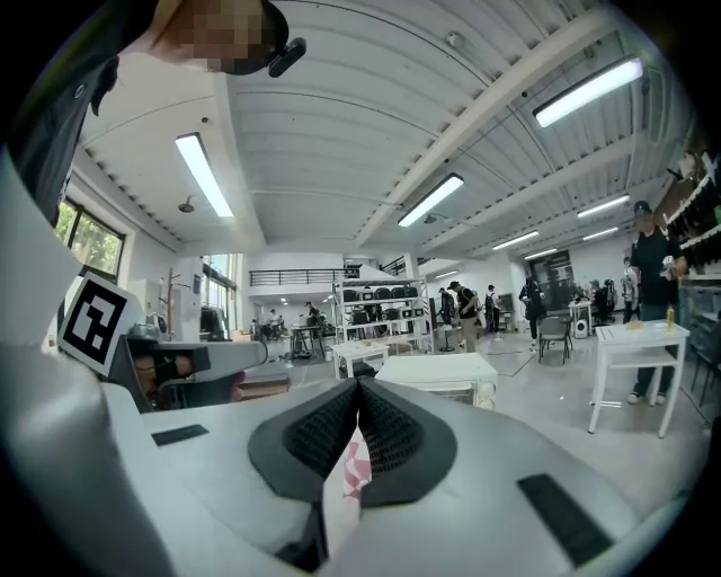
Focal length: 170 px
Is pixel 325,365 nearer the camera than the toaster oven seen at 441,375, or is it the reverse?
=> the toaster oven seen at 441,375
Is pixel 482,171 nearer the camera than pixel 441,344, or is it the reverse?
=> pixel 482,171
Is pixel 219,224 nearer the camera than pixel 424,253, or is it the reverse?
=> pixel 219,224
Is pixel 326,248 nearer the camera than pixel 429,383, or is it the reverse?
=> pixel 429,383
